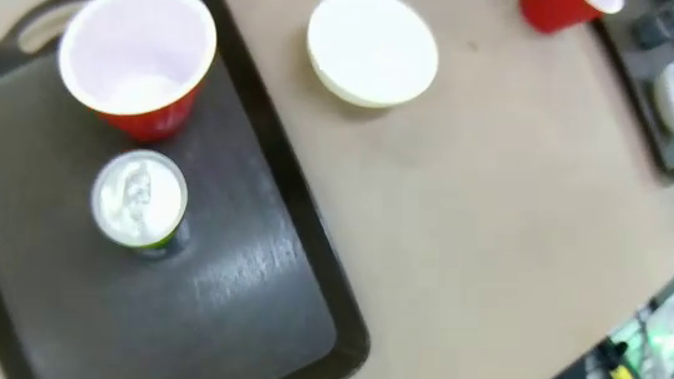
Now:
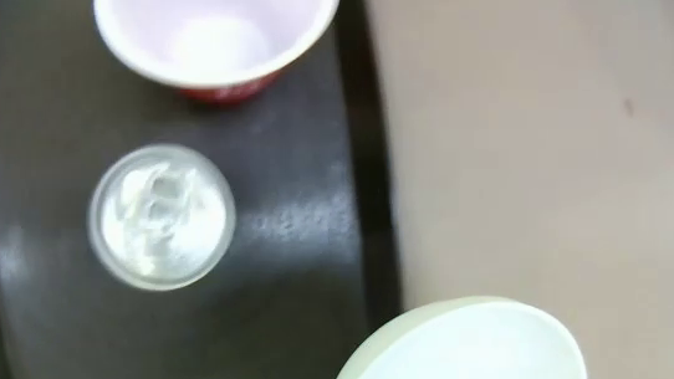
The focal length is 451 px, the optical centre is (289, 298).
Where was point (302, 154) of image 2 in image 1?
[226, 158]
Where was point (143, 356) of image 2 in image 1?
[147, 342]
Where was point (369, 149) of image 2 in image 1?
[274, 141]
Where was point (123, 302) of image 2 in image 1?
[121, 304]
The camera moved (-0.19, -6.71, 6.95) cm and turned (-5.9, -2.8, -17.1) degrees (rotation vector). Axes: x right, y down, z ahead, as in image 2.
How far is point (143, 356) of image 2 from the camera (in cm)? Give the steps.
Same point in image 1: (147, 342)
Lens distortion: small
Without the rotation = (147, 342) rotated by (5.9, 2.8, 17.1) degrees = (171, 256)
Shift in y = 256 - 356 = -100 px
Pixels from centre = 256 - 298 = -42 px
Depth = (focal length · move down - pixels from centre · move ahead) / shift = (451 · (-6.71) - (-42) · 6.95) / (-100) = (-3026.21 - (-291.9)) / (-100) = -2734.31 / (-100) = 27.3 cm
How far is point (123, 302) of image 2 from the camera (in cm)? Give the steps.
Same point in image 1: (121, 304)
Lens distortion: too large to triangulate
Estimated depth ≈ 26.1 cm
